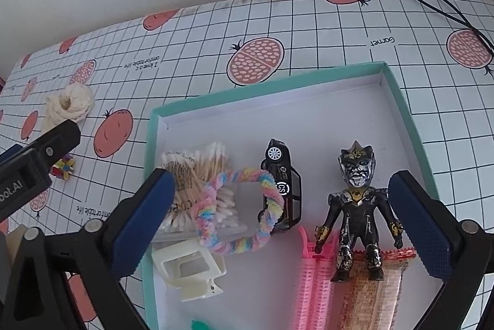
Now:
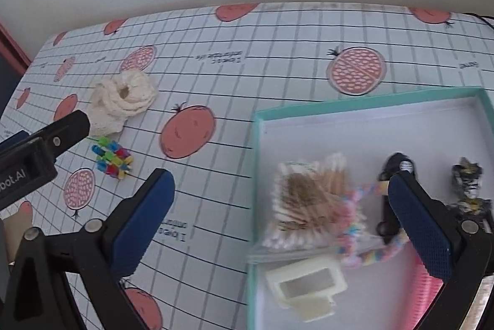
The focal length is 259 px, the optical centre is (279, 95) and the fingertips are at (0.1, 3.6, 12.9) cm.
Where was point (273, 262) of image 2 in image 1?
[158, 243]
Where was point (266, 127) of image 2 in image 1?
[167, 123]
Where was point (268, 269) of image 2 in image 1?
[155, 249]
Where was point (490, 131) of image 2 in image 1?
[398, 110]
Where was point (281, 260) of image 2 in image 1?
[165, 241]
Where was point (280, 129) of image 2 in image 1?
[180, 124]
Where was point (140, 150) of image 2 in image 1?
[80, 153]
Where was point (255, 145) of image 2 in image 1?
[150, 139]
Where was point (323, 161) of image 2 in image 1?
[203, 150]
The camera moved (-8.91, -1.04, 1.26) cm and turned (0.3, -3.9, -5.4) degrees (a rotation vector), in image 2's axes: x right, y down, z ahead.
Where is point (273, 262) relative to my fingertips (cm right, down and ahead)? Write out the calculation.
Same point in image 1: (158, 243)
Lens distortion: too large to triangulate
Estimated depth ≈ 16.2 cm
Right of the camera ≈ -0.4 cm
Down from the camera ≈ 12.3 cm
Offset = (right, down, depth) - fingertips = (-0.4, 12.3, 16.2) - (0.1, 3.6, 12.9) = (-0.5, 8.7, 3.3) cm
Between the fingers? no
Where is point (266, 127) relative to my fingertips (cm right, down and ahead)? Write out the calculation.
Same point in image 1: (167, 123)
Lens distortion: too large to triangulate
Estimated depth ≈ 24.1 cm
Right of the camera = (x - centre x) × depth / focal length = (266 - 279) × 24.1 / 259 = -1.2 cm
Down from the camera = (y - centre y) × depth / focal length = (127 - 95) × 24.1 / 259 = 3.0 cm
Offset = (right, down, depth) - fingertips = (-1.2, 3.0, 24.1) - (0.1, 3.6, 12.9) = (-1.3, -0.6, 11.2) cm
Between the fingers? no
